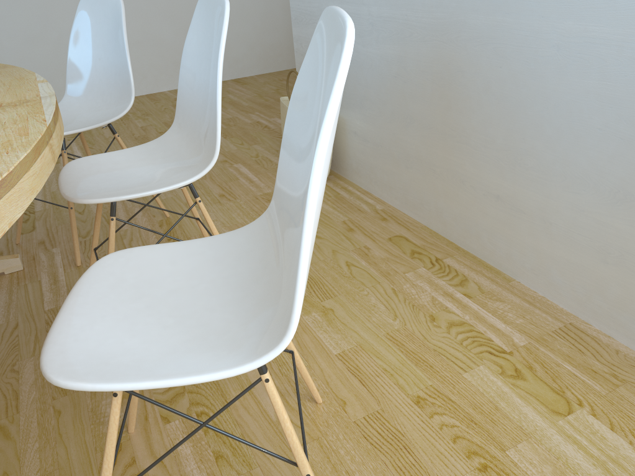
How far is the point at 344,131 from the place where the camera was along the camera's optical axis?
2447 millimetres

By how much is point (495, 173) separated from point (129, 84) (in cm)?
137

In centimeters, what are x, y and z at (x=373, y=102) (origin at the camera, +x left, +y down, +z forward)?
(-22, -54, 216)

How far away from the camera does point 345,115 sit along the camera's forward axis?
2.39m

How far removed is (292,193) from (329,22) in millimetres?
311

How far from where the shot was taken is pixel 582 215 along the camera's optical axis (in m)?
1.41

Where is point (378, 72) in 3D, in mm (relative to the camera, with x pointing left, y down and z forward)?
(-233, -633, 2063)

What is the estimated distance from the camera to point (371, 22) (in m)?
2.01

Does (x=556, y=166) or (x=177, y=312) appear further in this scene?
(x=556, y=166)

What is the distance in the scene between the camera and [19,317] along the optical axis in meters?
1.76

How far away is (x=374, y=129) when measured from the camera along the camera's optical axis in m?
2.21

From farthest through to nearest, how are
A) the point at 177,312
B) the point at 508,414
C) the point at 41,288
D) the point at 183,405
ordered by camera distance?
1. the point at 41,288
2. the point at 183,405
3. the point at 508,414
4. the point at 177,312

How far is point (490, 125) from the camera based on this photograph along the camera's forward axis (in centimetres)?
161

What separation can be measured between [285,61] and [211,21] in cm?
372

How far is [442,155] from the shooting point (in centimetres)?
186

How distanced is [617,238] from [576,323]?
0.29 m

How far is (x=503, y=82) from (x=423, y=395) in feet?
2.87

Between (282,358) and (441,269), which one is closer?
(282,358)

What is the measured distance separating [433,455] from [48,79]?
164 inches

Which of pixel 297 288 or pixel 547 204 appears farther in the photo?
pixel 547 204

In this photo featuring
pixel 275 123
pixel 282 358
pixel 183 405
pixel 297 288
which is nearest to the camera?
pixel 297 288

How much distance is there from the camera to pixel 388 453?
3.90ft

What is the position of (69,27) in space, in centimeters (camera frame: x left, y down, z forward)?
(190, -161, 411)
